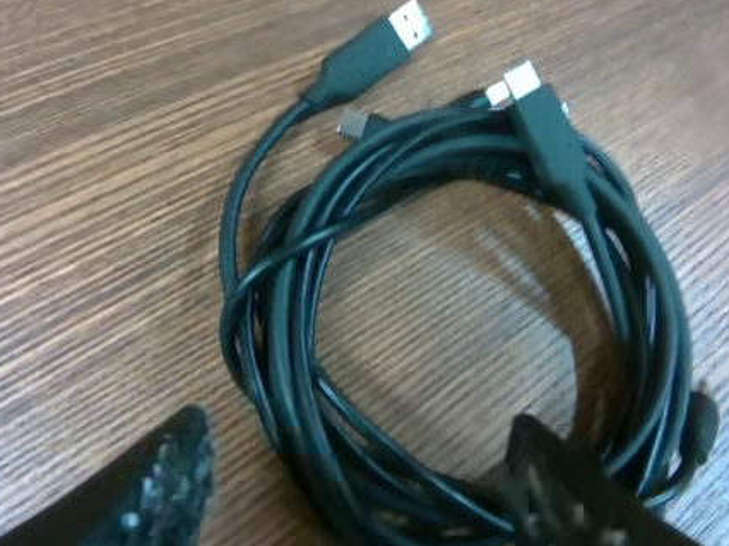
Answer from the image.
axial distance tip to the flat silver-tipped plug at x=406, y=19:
0.112 meters
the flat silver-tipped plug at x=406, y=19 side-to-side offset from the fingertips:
0.013 meters right
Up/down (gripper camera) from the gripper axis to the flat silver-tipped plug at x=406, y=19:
up
